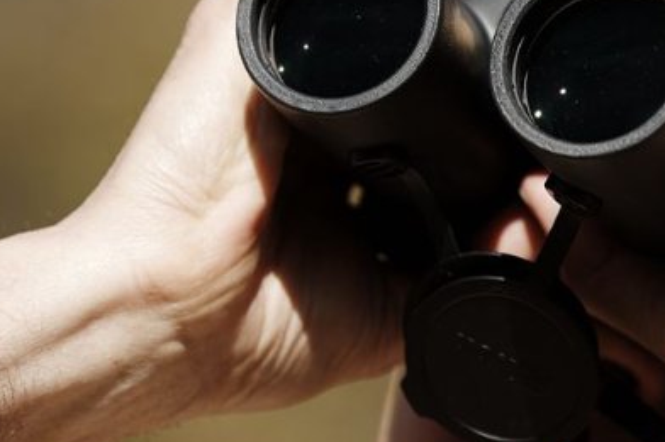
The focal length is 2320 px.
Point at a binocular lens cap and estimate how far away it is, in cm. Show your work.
Position in the image: (501, 358)
Edge pixels: (438, 268), (569, 441)
Apparent span = √((569 − 438)² + (441 − 268)²) = 217 px
Real span ≈ 5.2 cm
Depth = focal length × real span / apparent span = 2320 × 5.2 / 217 = 55.6 cm
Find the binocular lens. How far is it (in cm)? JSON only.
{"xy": [601, 65], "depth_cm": 52.4}
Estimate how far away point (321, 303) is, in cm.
59.9
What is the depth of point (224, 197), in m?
0.572
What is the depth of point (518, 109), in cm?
51.3
